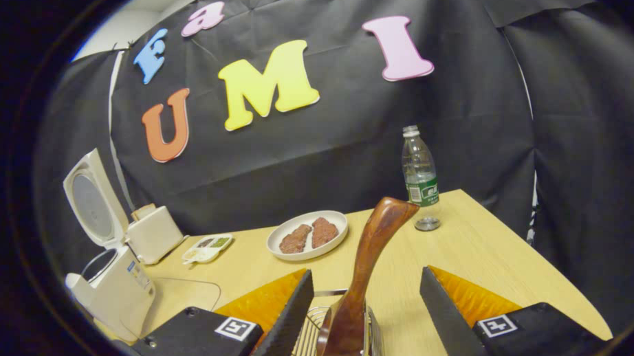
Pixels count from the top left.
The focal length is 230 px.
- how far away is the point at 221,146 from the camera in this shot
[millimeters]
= 748
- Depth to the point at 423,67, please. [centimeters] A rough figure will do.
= 54
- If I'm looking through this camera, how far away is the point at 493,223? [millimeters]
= 307
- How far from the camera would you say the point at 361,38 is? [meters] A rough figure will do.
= 0.58
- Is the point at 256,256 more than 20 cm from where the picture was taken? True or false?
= true
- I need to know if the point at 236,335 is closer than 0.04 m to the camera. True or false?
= false
